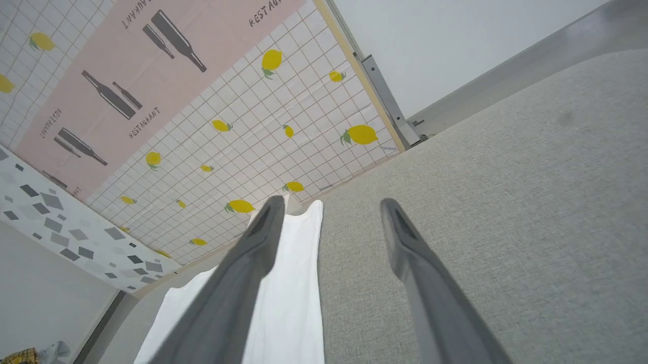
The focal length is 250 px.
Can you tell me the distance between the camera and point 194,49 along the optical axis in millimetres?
714

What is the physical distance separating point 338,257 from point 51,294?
219.7 centimetres

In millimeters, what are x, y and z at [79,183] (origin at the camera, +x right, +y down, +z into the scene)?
(-1015, 12, 994)

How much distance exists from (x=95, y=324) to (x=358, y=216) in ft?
7.293

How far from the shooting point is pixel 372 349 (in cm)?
18.7

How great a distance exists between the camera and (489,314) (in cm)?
16.1

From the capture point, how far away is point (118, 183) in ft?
3.269

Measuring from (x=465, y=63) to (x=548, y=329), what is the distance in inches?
38.20

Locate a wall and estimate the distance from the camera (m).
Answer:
[228,127], 0.850 m

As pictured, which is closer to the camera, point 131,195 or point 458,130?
point 458,130

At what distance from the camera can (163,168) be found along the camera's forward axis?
3.119ft

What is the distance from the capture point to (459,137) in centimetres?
32.2

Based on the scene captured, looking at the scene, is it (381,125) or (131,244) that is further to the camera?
(131,244)

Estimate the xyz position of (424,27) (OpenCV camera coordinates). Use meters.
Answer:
(0.336, -0.510, 0.818)

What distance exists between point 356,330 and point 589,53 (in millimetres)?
1147

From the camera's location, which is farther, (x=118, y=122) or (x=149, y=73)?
(x=118, y=122)

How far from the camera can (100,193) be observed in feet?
3.363

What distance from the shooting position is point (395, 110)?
0.953 metres
